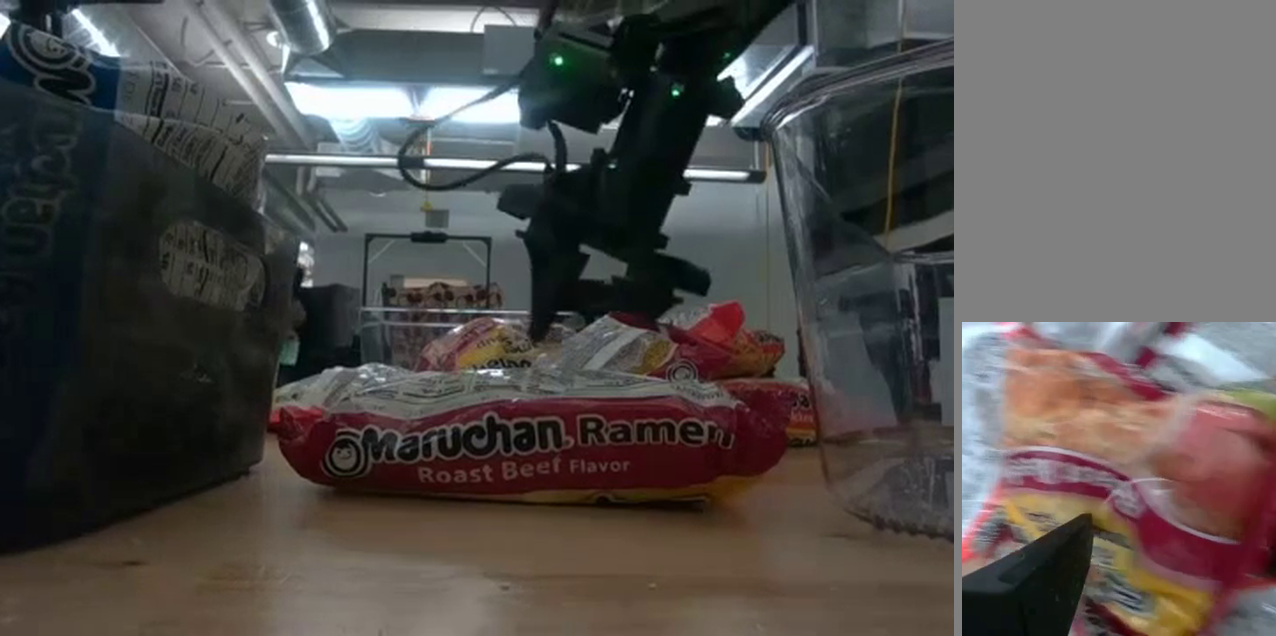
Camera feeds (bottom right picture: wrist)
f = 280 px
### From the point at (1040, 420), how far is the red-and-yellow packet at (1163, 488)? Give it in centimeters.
5.0

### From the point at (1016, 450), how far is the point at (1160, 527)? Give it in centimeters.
5.9

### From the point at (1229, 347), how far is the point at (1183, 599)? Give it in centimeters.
9.2

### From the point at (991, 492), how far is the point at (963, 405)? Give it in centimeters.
5.1

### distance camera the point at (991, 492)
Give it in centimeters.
17.6

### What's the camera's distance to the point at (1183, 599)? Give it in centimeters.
9.7

